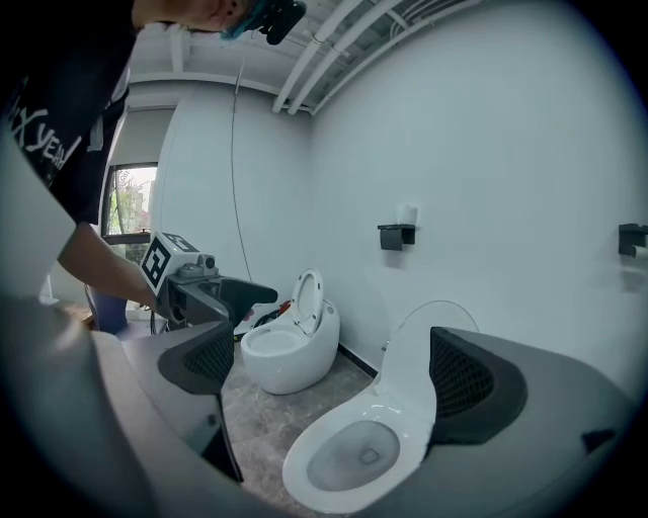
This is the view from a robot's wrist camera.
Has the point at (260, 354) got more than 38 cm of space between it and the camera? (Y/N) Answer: Y
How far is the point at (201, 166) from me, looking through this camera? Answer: Roughly 106.2 cm from the viewpoint.
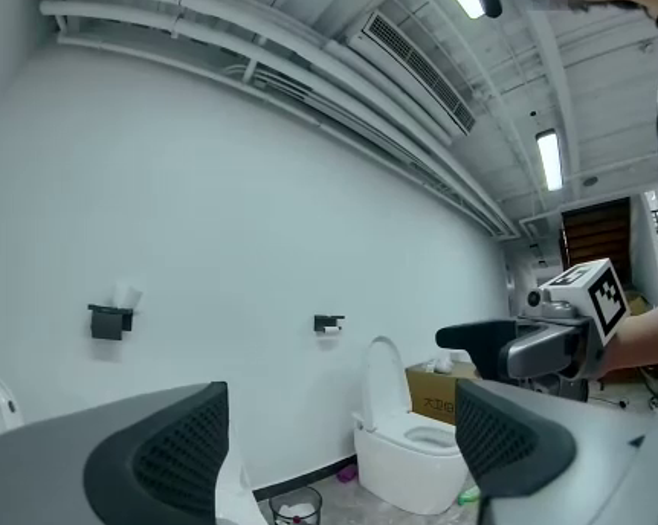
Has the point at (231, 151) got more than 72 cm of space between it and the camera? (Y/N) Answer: Y
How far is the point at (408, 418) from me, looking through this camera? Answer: Roughly 120.3 cm from the viewpoint.
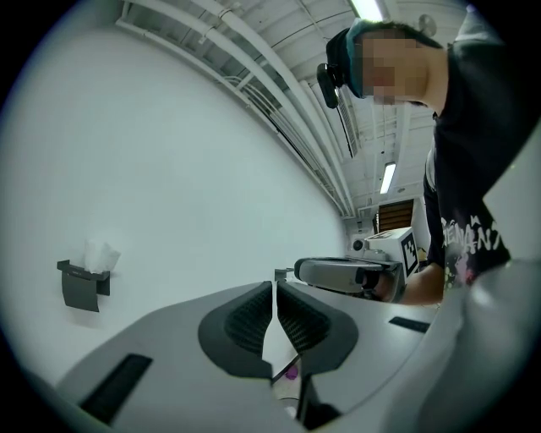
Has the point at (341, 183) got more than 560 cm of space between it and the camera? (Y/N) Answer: N
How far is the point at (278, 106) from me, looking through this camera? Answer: Roughly 107.5 cm from the viewpoint.
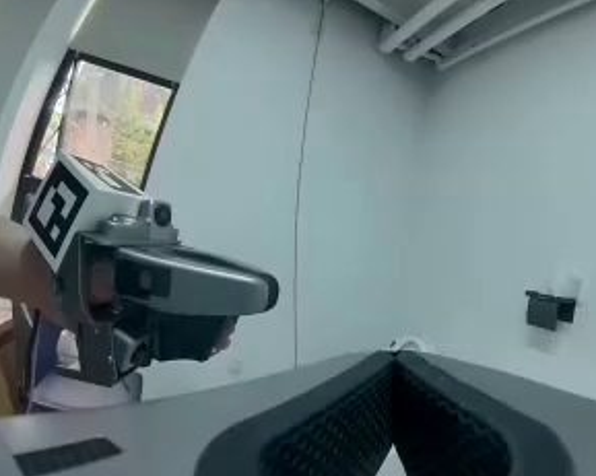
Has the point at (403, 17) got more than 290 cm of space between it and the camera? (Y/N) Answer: N
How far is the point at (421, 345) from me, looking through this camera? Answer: Roughly 124.1 cm from the viewpoint.
